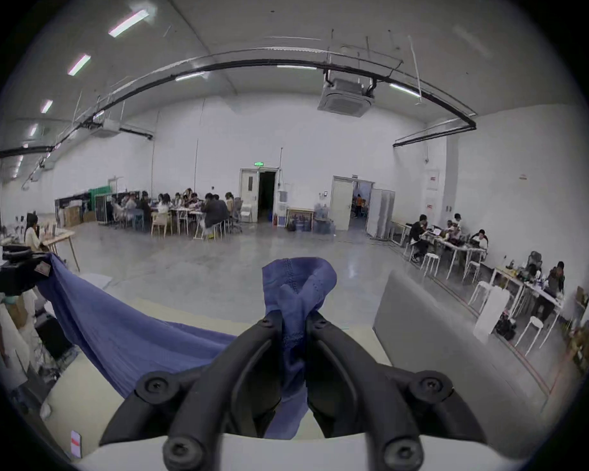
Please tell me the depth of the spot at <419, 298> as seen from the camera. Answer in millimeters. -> Maybe 755 mm.
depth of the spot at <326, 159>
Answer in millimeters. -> 6414 mm.
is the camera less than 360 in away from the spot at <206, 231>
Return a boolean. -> true
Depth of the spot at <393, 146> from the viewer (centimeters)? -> Roughly 622.8 cm.
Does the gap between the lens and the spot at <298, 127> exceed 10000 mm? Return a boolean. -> false
